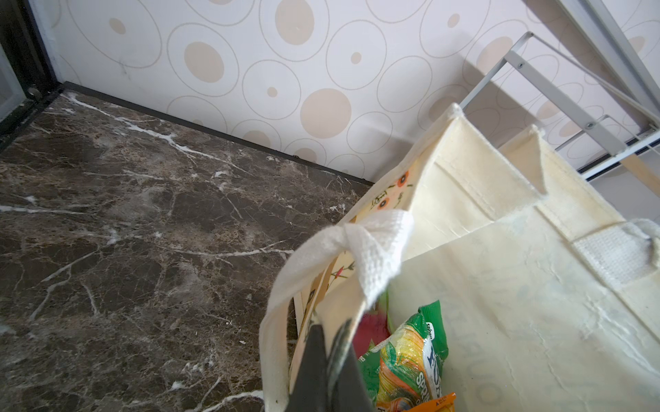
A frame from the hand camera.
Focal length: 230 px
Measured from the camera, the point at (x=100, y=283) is 246 millimetres away.
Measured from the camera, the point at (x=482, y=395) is 233 millimetres away.
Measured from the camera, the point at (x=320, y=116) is 470 millimetres away.
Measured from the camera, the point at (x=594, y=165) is 653 millimetres away.
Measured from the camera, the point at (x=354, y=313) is 72 millimetres away.
